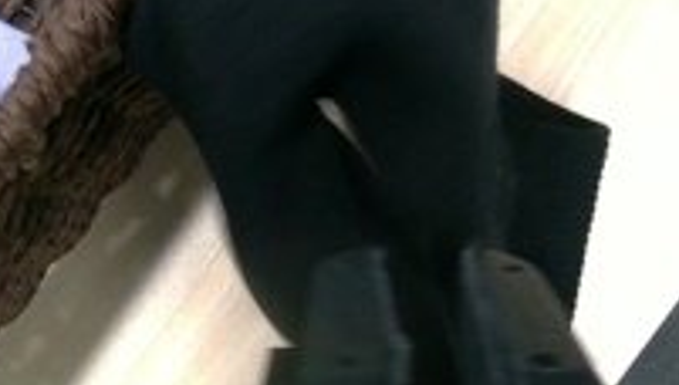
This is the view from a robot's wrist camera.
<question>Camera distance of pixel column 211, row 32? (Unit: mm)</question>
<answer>107 millimetres</answer>
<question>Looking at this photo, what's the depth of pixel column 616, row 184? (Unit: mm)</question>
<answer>262 millimetres</answer>
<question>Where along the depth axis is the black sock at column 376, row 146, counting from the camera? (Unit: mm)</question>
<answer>139 millimetres</answer>
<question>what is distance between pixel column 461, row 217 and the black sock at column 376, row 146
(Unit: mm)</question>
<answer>21 millimetres</answer>
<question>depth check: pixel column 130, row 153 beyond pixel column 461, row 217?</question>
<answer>Yes</answer>
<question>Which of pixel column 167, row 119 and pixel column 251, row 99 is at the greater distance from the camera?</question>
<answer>Pixel column 167, row 119</answer>
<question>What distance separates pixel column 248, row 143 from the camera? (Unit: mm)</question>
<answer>123 millimetres</answer>
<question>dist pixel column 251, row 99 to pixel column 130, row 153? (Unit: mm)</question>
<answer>103 millimetres</answer>
